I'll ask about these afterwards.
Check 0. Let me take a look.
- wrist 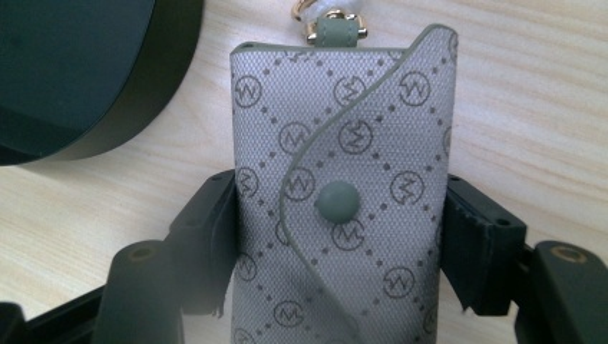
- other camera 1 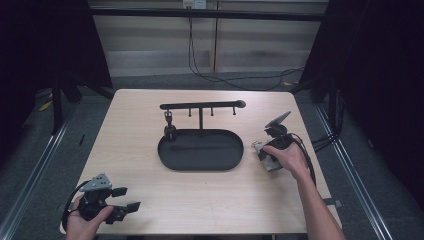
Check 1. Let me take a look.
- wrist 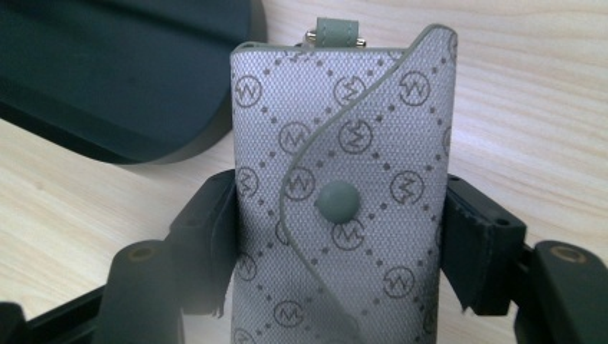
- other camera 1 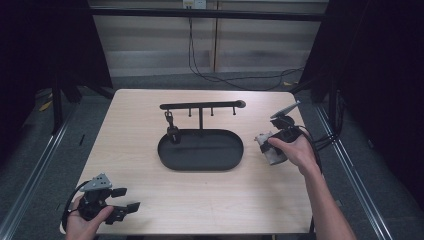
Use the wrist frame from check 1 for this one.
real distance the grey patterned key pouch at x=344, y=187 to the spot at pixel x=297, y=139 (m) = 0.017
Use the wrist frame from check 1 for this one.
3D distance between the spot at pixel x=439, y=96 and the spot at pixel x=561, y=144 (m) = 0.129
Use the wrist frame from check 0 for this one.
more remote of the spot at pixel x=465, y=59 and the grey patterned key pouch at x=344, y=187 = spot at pixel x=465, y=59
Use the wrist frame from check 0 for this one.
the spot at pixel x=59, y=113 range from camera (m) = 0.143
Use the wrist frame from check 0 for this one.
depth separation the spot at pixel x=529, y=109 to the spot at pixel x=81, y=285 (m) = 0.035
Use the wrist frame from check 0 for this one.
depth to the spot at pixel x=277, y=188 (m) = 0.080
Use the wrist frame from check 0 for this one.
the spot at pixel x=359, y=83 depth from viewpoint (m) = 0.075
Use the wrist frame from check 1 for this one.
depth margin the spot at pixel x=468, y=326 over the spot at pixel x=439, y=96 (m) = 0.093
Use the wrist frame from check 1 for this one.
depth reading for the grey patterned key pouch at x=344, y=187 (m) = 0.077
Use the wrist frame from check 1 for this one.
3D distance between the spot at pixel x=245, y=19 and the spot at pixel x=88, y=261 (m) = 0.193
